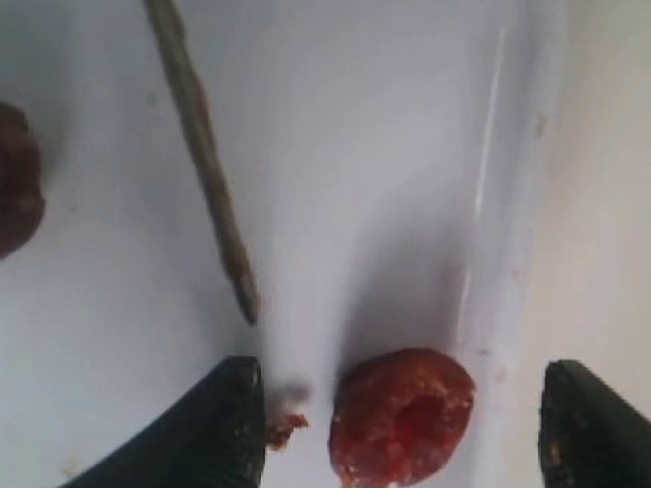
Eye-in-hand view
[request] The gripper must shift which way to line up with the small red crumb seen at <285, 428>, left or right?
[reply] Left
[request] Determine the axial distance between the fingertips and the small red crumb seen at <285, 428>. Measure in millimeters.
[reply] 8 mm
